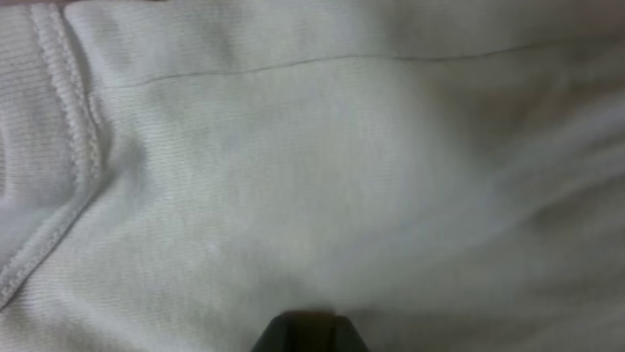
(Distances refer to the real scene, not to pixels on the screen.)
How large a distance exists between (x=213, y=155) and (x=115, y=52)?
26 mm

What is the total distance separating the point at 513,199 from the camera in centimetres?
9.6

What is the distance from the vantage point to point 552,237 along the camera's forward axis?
0.099 m

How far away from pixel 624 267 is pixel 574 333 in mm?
19

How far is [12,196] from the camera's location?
0.082 meters

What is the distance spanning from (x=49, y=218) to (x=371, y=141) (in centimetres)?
6.5

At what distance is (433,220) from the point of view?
0.094 meters

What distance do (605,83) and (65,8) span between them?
4.39 inches

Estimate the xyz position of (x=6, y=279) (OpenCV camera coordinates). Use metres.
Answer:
(-0.061, 0.021, 0.086)

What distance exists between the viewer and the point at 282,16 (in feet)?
0.285

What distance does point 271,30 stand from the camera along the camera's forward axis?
0.285 ft

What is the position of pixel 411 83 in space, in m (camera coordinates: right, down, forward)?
(0.020, -0.019, 0.090)

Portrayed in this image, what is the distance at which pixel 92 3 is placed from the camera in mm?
83

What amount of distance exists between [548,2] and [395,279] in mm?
67

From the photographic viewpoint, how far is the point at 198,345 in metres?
0.092

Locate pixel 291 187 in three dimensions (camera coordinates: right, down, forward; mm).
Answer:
(-4, 2, 90)

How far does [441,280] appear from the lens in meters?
0.096

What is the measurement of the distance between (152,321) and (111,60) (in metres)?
0.053
